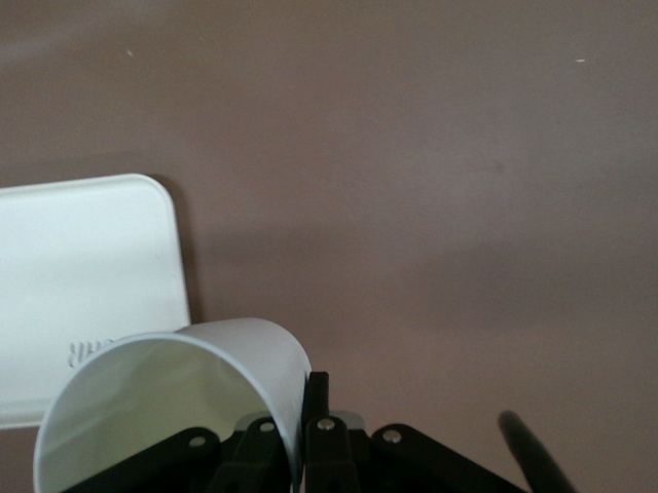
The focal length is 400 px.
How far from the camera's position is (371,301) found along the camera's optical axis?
35.5 cm

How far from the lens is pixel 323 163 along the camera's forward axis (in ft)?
1.13

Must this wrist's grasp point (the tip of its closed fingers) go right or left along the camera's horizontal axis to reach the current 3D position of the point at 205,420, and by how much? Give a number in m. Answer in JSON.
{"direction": "left", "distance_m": 0.049}

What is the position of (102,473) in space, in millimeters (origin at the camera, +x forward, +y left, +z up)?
(97, 56, -55)

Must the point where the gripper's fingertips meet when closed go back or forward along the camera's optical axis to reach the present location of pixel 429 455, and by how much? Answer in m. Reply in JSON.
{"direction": "back", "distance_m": 0.063}

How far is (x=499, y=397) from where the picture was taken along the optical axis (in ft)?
1.18

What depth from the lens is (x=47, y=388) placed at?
375 mm

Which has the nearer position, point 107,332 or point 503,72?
point 503,72

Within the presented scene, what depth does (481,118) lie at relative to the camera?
1.100 ft

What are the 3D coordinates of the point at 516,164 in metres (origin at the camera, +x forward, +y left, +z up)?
(0.338, -0.158, 0.071)

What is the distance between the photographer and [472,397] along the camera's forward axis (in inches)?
14.16

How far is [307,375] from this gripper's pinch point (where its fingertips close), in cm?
1.2

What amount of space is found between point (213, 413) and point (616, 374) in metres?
0.35

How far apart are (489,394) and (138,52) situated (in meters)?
0.43

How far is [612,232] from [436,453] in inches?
12.90

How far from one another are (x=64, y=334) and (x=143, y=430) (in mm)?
268

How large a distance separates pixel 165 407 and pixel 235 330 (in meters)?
0.05

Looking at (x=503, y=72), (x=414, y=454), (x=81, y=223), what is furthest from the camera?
(x=81, y=223)

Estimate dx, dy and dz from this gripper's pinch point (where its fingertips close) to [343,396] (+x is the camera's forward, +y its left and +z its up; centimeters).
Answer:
(20.1, -2.2, -7.7)

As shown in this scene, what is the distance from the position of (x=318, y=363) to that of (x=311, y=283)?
0.07 metres

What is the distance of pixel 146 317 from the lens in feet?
1.19

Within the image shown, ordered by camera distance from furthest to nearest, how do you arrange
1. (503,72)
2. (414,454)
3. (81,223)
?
1. (81,223)
2. (503,72)
3. (414,454)

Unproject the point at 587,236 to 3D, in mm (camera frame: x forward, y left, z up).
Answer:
(341, -221, 10)

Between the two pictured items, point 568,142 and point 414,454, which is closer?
point 414,454

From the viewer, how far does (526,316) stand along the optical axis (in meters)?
0.35

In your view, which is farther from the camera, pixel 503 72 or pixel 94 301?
pixel 94 301

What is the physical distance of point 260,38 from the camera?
1.104 ft
